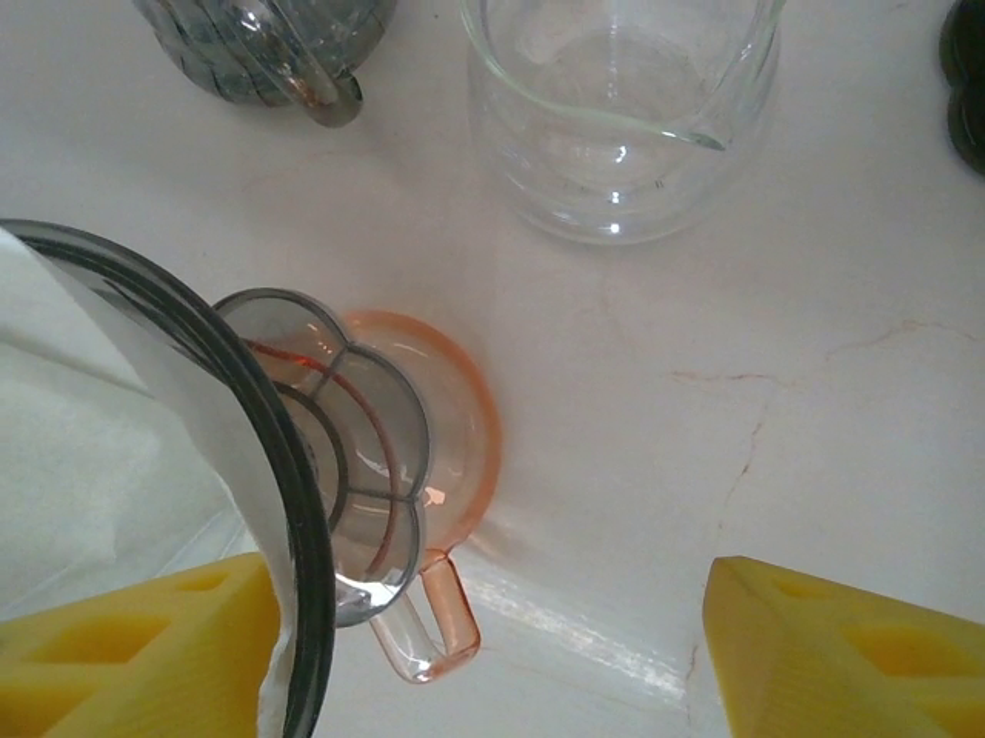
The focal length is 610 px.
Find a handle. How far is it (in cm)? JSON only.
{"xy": [330, 99], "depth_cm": 19.4}
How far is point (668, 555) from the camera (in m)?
0.231
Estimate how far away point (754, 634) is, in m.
0.077
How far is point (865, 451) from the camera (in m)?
0.216
